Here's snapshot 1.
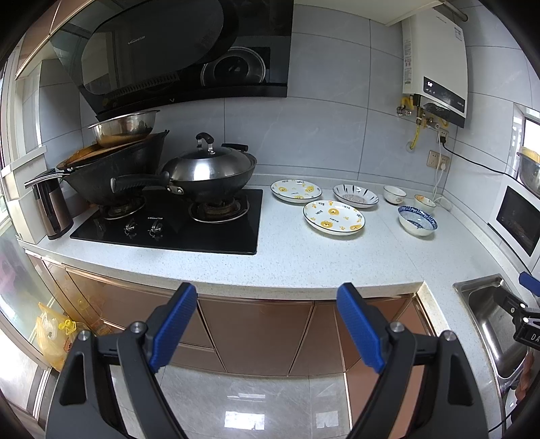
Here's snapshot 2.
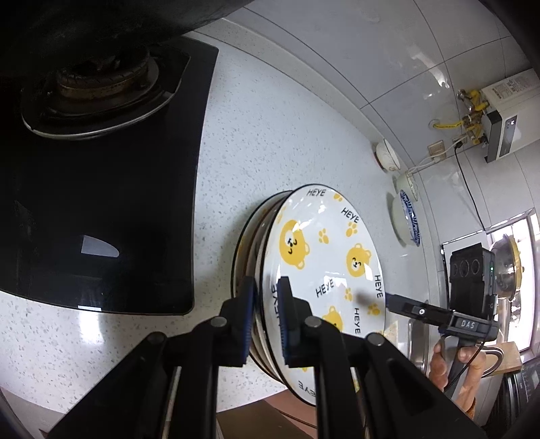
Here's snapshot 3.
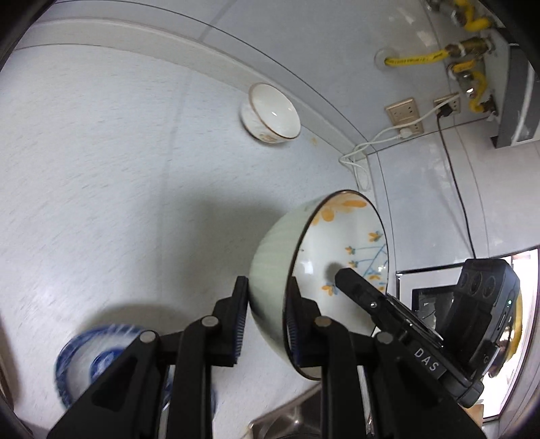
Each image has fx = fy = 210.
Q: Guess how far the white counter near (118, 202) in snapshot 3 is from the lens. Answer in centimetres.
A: 18 cm
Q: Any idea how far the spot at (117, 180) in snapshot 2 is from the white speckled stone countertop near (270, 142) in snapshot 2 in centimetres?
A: 20 cm
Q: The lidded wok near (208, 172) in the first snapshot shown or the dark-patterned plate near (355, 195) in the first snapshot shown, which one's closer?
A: the lidded wok
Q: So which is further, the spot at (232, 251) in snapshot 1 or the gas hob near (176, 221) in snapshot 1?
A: the gas hob near (176, 221) in snapshot 1
